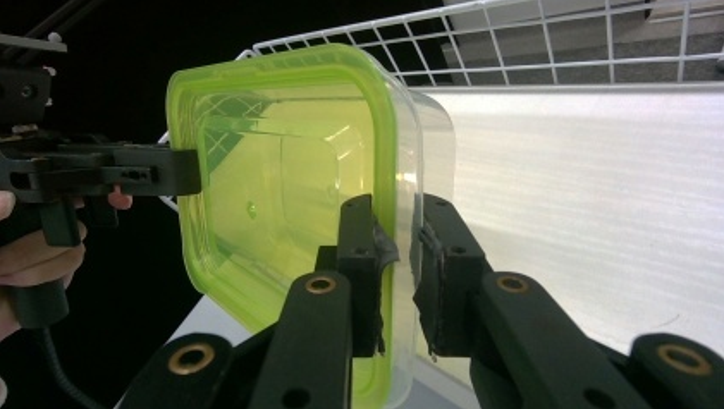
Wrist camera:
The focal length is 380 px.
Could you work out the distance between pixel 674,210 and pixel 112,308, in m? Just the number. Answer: 1.418
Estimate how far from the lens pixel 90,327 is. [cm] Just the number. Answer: 115.4
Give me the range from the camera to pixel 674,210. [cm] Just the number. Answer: 13.4
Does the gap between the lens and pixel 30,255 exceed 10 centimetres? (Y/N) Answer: Y
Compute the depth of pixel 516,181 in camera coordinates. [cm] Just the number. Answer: 17.4
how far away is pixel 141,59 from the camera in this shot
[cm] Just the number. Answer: 102.0
